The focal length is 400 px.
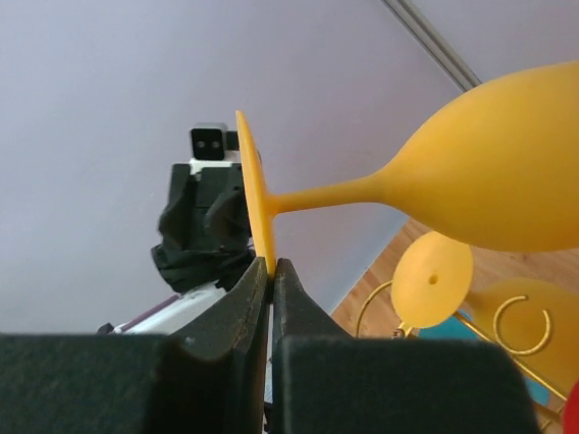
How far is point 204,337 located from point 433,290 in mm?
239

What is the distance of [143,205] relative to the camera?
31.29 inches

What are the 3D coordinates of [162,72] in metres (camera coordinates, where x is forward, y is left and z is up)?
(0.719, 0.231, 0.263)

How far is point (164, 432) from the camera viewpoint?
0.04 m

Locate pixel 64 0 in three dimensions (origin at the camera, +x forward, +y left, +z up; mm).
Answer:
(644, 369, 355)

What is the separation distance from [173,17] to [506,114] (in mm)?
701

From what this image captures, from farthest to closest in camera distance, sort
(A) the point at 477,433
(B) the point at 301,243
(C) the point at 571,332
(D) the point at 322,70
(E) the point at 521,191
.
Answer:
(B) the point at 301,243
(D) the point at 322,70
(C) the point at 571,332
(E) the point at 521,191
(A) the point at 477,433

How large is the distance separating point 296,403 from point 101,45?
789 millimetres

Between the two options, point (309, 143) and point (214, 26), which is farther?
point (309, 143)

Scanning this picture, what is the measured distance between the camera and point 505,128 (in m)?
0.13

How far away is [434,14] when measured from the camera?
2.460 ft

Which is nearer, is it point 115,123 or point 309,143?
point 115,123

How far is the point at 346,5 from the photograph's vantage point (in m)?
0.76

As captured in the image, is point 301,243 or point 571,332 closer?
point 571,332

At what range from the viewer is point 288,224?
2.923 ft

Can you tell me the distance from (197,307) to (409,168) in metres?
0.43

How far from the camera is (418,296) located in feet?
0.95

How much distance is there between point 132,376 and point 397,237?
0.88 metres

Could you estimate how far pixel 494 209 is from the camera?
0.14 m

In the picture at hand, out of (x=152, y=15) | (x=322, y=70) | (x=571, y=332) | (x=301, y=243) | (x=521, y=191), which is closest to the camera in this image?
(x=521, y=191)

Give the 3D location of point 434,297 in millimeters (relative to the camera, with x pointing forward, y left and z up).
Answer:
(278, -102, -57)

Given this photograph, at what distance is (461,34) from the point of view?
0.74m

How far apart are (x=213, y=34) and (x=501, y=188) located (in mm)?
701
